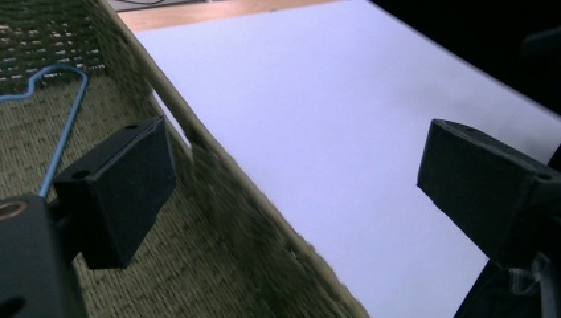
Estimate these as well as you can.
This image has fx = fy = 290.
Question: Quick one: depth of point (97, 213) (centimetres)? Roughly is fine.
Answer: Point (97, 213) sits about 6 centimeters away.

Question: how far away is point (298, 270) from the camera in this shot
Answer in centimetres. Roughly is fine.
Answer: Point (298, 270) sits about 14 centimeters away.

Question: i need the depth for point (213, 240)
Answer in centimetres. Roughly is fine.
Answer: The camera is 24 centimeters from point (213, 240).

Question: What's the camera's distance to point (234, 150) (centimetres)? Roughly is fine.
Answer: Somewhere near 31 centimeters.

